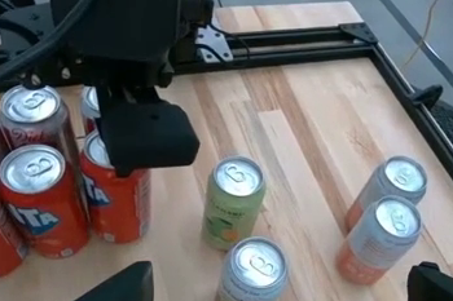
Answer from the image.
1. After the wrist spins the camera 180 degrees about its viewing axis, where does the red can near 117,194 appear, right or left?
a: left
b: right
b
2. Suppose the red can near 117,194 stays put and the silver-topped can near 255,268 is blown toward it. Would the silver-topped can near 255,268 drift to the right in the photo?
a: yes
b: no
b
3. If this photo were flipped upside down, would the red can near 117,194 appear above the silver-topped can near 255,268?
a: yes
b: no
b
